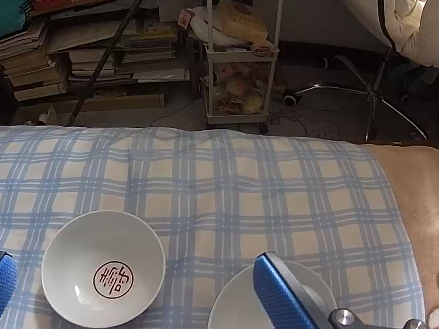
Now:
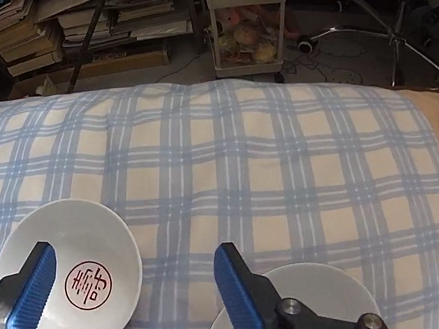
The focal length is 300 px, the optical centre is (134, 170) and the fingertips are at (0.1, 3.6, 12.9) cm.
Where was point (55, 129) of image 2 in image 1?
[84, 156]
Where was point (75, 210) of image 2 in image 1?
[112, 219]
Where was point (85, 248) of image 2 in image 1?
[113, 251]
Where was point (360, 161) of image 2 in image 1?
[323, 197]
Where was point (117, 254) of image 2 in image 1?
[143, 257]
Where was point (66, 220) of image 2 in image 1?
[102, 227]
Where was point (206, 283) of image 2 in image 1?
[207, 279]
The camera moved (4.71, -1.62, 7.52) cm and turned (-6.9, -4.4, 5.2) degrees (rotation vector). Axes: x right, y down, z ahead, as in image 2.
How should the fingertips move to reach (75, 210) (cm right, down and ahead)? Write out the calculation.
Match in image 1: (112, 219)
Lens distortion: small
Corrected for the turn = (112, 219) rotated by (6.9, 4.4, -5.2) degrees = (138, 183)
Shift in x = 138 - 75 = 63 px
Pixels from centre = 138 - 134 = 4 px
Depth = (focal length · move right - pixels from centre · move ahead) / shift = (300 · 4.71 - 4 · 7.52) / 63 = (1413 - 30.08) / 63 = 1382.92 / 63 = 22.0 cm
Right of the camera = (x - centre x) · depth / focal length = (75 - 134) · 22.0 / 300 = -4.3 cm
Down from the camera = (y - centre y) · depth / focal length = (210 - 170) · 22.0 / 300 = 2.9 cm
Offset = (right, down, depth) - fingertips = (-4.3, 2.9, 22.0) - (0.1, 3.6, 12.9) = (-4.4, -0.7, 9.1) cm
Would closing now pinch that exact spot? no
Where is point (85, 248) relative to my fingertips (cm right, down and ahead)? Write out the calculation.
Match in image 1: (113, 251)
Lens distortion: small
Corrected for the turn = (113, 251) rotated by (6.9, 4.4, -5.2) degrees = (142, 214)
Shift in x = 142 - 85 = 57 px
Pixels from centre = 142 - 134 = 8 px
Depth = (focal length · move right - pixels from centre · move ahead) / shift = (300 · 4.71 - 8 · 7.52) / 57 = (1413 - 60.16) / 57 = 1352.84 / 57 = 23.7 cm
Right of the camera ≈ -4.0 cm
Down from the camera ≈ 6.4 cm
Offset = (right, down, depth) - fingertips = (-4.0, 6.4, 23.7) - (0.1, 3.6, 12.9) = (-4.1, 2.8, 10.8) cm
Would closing now pinch that exact spot? no
